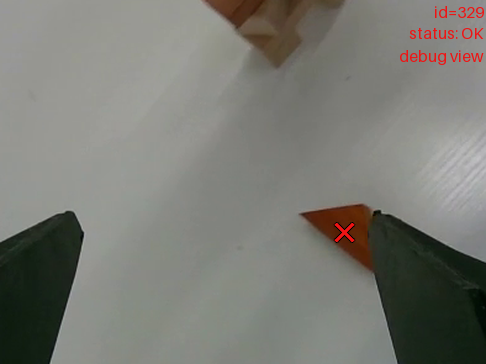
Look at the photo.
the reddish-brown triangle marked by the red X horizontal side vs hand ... right
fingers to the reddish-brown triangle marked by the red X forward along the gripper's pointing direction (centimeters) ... 7.4
